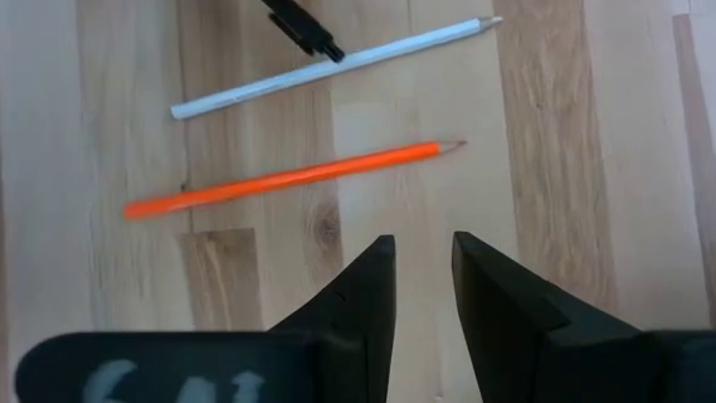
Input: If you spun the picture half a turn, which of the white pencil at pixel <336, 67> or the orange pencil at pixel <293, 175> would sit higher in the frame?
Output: the orange pencil
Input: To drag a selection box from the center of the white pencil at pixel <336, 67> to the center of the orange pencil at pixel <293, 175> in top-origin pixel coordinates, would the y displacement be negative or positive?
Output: positive
